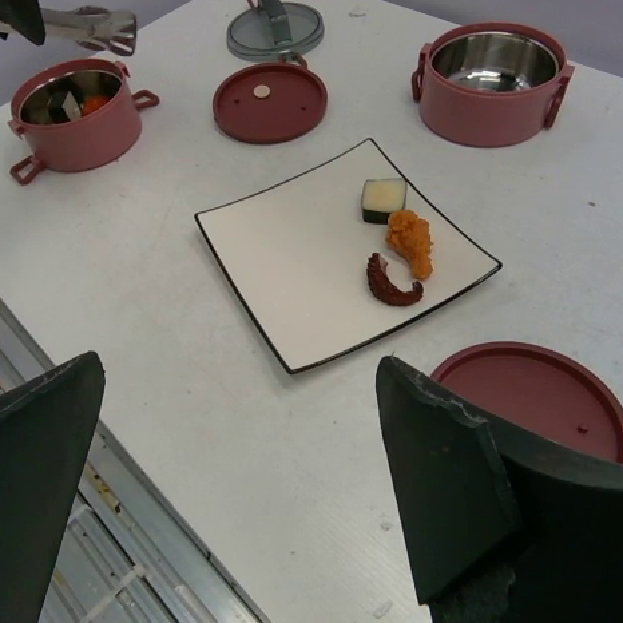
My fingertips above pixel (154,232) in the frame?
no

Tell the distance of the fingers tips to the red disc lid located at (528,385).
roughly 343 mm

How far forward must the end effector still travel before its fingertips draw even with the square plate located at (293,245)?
roughly 294 mm

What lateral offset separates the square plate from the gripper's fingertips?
right: 37 mm

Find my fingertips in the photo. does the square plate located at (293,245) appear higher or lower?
higher

